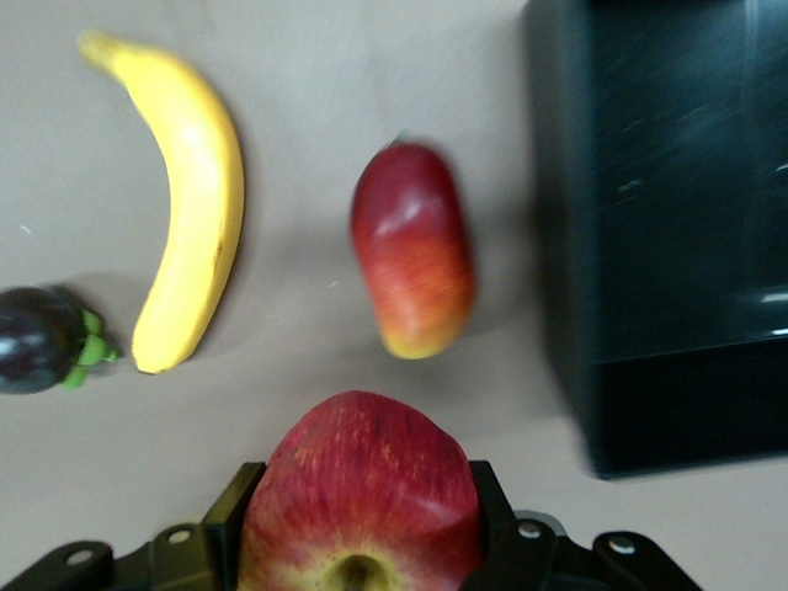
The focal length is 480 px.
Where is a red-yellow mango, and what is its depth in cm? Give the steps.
Location: (414, 246)
Edge pixels: (389, 147), (435, 354)
Size in the image = sqrt((435 - 389)**2 + (354 - 147)**2) = 212 px
Actual size ~ 11.5 cm
Distance from the camera = focal length * actual size / size in the image = 480 * 11.5 / 212 = 26.0 cm
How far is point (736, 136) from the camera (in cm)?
27.2
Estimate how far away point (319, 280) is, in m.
0.301
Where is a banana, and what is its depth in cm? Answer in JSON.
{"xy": [186, 197], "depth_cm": 25.1}
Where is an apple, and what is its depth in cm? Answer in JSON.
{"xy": [360, 493], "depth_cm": 12.0}
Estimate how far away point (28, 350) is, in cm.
26.3
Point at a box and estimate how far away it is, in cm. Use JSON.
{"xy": [665, 221], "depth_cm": 28.7}
